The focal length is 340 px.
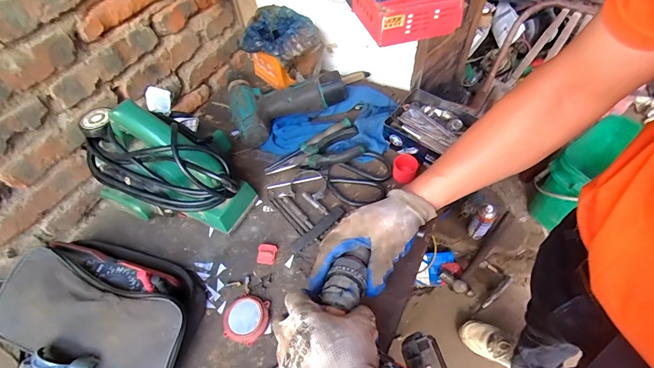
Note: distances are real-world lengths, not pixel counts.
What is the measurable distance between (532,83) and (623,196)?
0.491 feet

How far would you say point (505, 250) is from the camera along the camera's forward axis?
4.286 ft

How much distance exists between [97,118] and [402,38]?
0.475 metres

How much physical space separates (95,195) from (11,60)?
0.953 feet

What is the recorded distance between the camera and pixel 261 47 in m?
0.620

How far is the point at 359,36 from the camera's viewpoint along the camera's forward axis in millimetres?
646

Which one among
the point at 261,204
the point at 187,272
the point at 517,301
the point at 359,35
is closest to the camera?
the point at 187,272

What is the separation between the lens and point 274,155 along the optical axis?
59.2 cm

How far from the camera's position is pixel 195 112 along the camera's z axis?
0.875 metres

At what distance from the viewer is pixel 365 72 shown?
2.229ft

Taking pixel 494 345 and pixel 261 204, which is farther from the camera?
pixel 494 345

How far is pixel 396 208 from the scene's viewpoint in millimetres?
413

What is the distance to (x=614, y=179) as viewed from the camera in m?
0.354

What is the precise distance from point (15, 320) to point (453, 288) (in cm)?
124.8

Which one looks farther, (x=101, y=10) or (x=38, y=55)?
(x=101, y=10)

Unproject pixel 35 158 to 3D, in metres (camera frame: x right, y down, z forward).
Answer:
(-0.467, -0.040, 0.546)

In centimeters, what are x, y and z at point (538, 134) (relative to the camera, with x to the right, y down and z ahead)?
(23.9, -5.6, 38.5)

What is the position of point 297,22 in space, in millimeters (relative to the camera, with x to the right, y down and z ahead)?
(-54, -296, 624)

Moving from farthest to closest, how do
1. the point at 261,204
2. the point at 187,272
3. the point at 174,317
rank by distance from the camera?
the point at 261,204, the point at 187,272, the point at 174,317

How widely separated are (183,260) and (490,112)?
45.5cm

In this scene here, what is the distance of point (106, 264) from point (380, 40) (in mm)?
499

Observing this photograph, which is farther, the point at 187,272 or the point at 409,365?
the point at 187,272

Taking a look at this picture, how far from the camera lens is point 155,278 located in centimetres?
41.2
